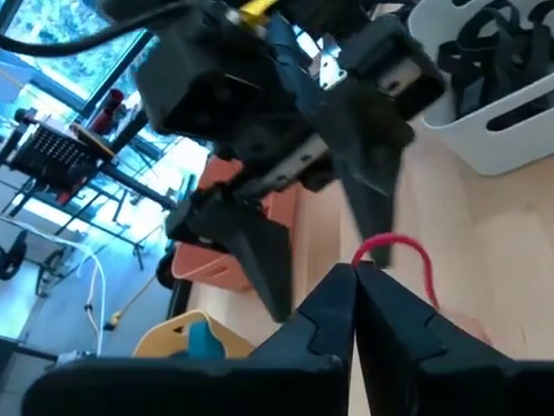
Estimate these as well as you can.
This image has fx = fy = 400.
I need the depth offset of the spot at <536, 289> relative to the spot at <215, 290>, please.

-31.5 cm.

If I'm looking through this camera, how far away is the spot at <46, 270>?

458.2 cm.

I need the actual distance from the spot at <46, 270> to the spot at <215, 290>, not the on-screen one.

470.7 cm.

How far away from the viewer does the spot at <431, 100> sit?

20.5 cm.

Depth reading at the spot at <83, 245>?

450.5 cm.

